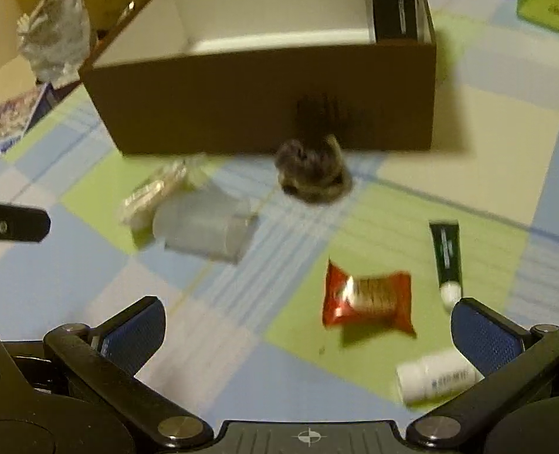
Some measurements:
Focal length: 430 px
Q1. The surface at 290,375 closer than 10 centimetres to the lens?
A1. no

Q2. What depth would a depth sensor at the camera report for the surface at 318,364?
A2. 29 centimetres

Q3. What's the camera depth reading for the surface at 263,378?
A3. 29 centimetres

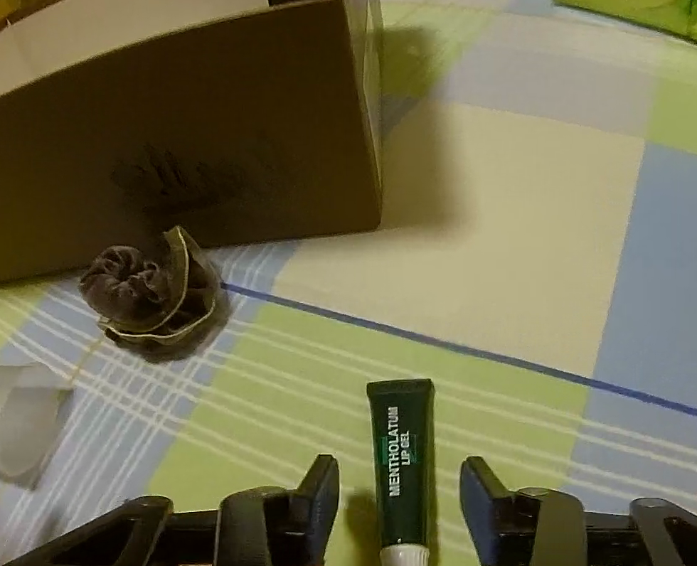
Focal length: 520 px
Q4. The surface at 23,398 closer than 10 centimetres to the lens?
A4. no

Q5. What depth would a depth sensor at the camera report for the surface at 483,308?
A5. 22 centimetres

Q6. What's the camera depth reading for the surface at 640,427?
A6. 17 centimetres

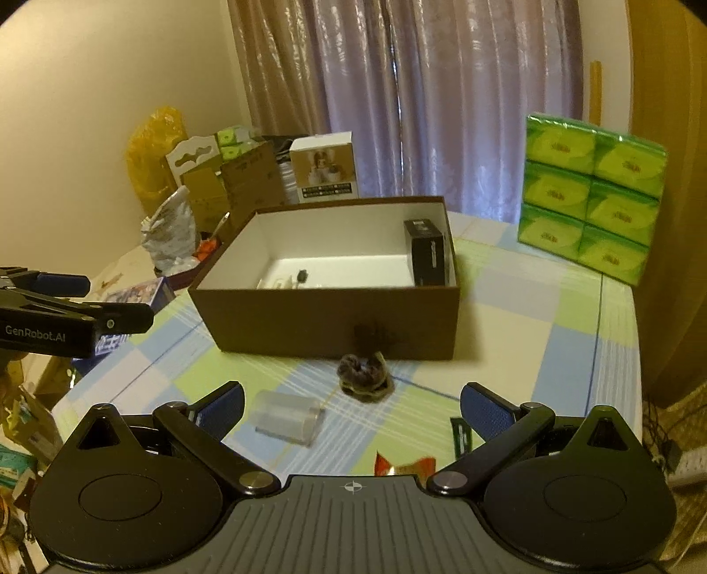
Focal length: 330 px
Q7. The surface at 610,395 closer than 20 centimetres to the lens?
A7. no

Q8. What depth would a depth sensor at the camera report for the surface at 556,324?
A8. 42 centimetres

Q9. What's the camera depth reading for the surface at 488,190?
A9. 141 centimetres

